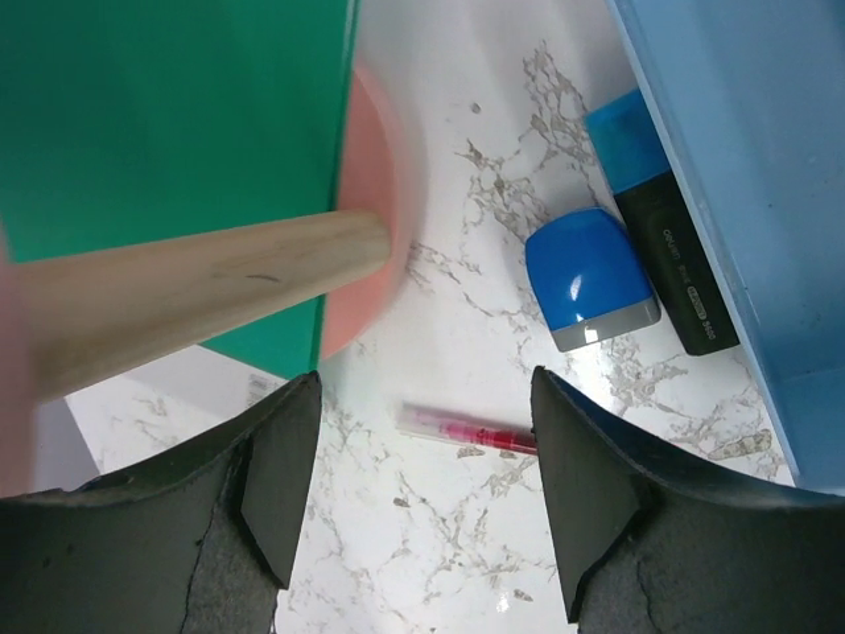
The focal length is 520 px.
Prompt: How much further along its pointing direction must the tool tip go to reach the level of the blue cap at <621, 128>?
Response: Approx. 9.6 cm.

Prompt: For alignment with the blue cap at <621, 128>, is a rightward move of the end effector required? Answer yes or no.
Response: Yes.

